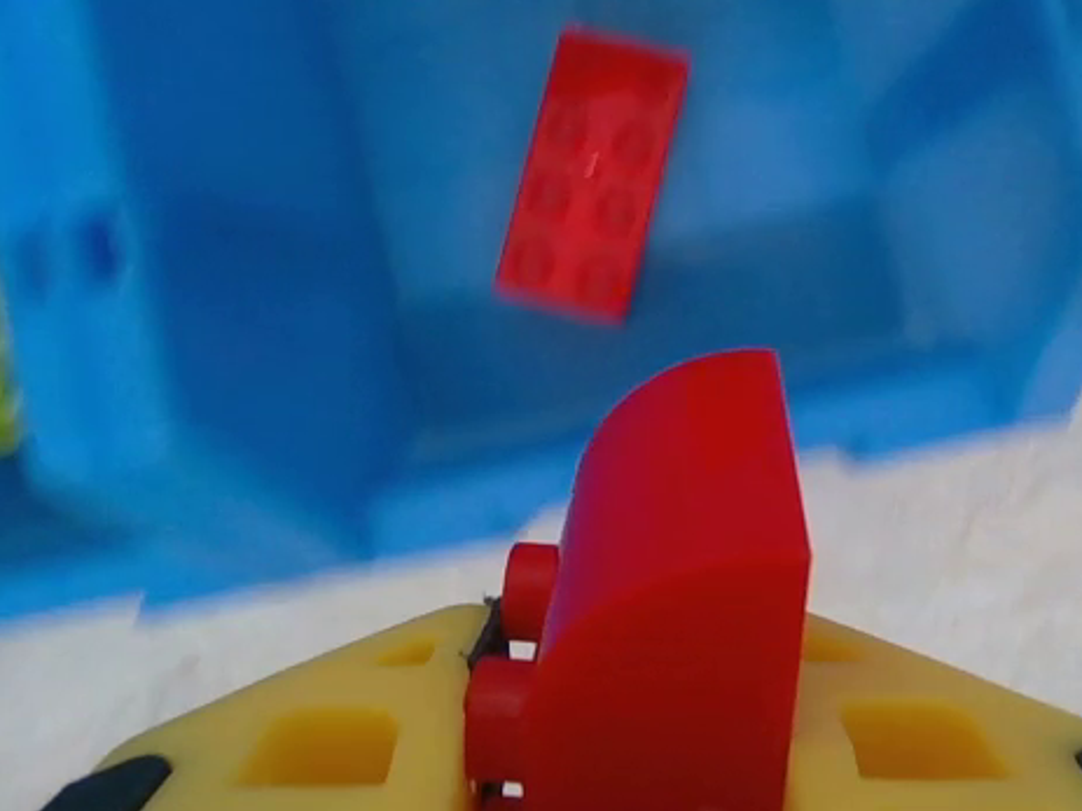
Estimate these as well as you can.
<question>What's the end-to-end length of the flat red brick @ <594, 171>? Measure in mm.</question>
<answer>Probably 65mm.</answer>
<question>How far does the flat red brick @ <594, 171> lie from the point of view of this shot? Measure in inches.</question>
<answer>Estimated at 8.4in.</answer>
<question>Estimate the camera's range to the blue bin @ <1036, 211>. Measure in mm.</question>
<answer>It's about 142mm away.</answer>
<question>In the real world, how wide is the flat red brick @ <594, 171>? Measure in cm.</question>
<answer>Roughly 3.1cm.</answer>
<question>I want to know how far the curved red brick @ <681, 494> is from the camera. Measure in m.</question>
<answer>Close to 0.063m.</answer>
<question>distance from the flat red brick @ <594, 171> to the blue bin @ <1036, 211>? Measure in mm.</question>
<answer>Somewhere around 101mm.</answer>
